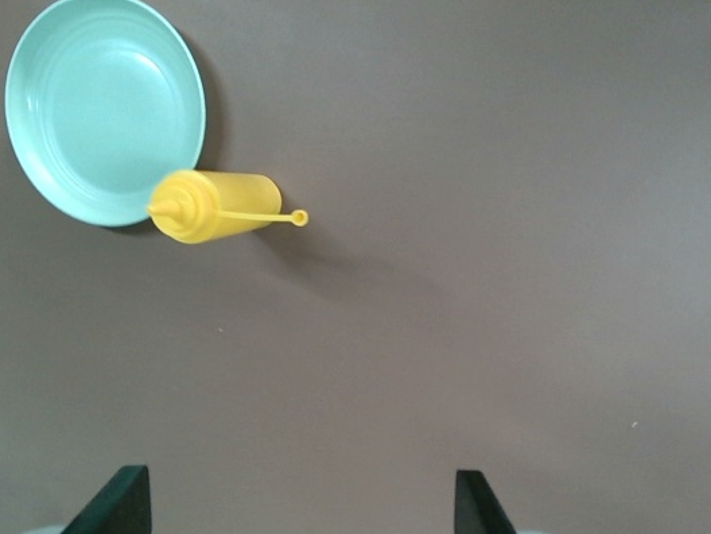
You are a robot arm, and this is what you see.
The yellow squeeze bottle seen at x=210, y=204 is at a depth of 334 mm.
The z-distance from the camera to the mint-green plate seen at x=103, y=107 is 480 mm.
Relative to the camera, the surface at x=344, y=99 sits at a depth of 448 mm.
The mint-green plate seen at x=103, y=107 and the yellow squeeze bottle seen at x=210, y=204 sit about 230 mm from each other.
The camera sees the surface at x=139, y=95 at a depth of 473 mm.
The surface at x=372, y=327 sits 470 mm from the camera.
The range from the camera to the surface at x=506, y=308 is 448 mm.
